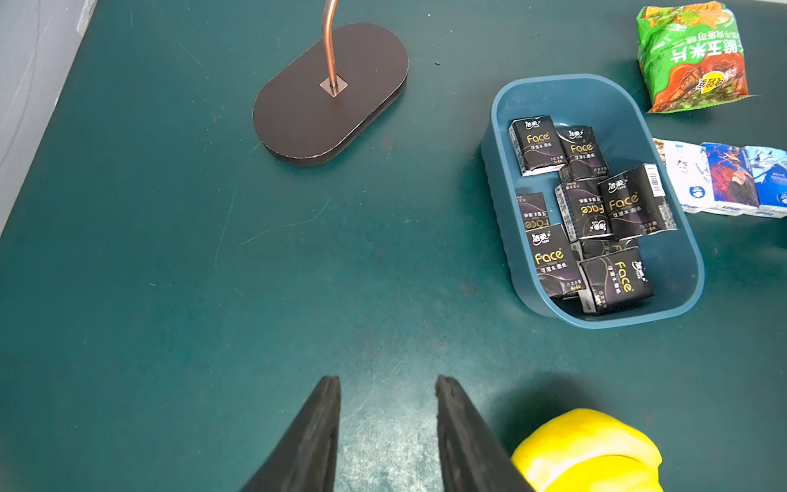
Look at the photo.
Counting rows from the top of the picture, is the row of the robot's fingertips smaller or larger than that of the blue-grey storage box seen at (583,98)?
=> larger
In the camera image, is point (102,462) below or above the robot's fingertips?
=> below
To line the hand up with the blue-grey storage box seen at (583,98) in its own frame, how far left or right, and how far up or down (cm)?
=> right: 21.1; up: 8.1
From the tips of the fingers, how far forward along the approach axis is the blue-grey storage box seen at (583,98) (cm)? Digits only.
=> 26.8
